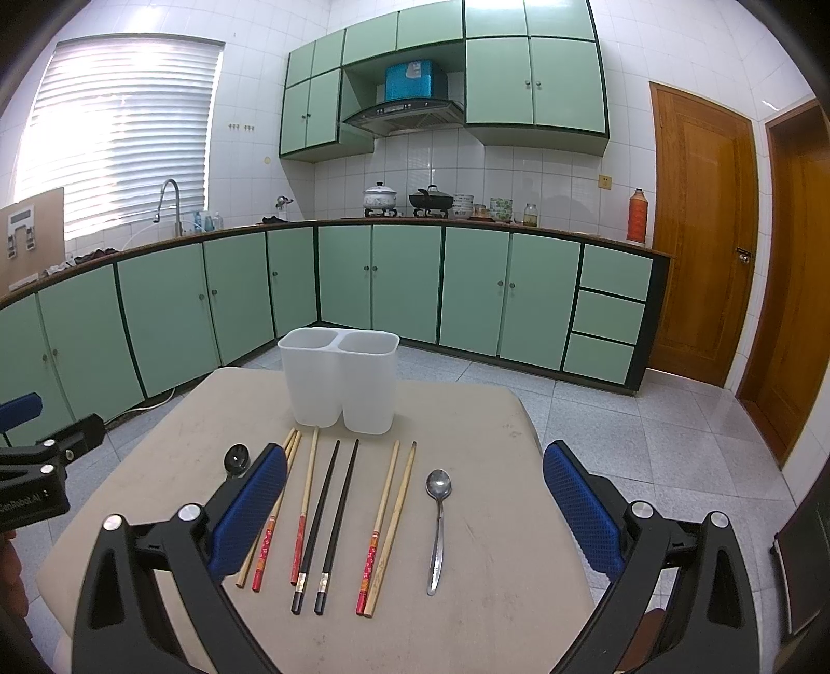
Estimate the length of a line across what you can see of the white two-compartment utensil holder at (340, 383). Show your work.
Physical size: about 14.6 cm
Opposite edges: (285, 376), (396, 384)
Size in the image = sqrt((396 - 285)^2 + (384 - 376)^2) = 111 px
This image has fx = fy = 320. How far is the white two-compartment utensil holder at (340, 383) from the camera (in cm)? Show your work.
Depth = focal length * physical size / size in the image = 320 * 14.6 / 111 = 42.1 cm
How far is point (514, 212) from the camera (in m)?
1.771
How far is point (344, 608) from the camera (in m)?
0.193
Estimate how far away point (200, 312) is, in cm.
135.6
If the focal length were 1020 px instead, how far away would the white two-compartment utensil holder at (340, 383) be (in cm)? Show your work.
Depth = focal length * physical size / size in the image = 1020 * 14.6 / 111 = 134.2 cm
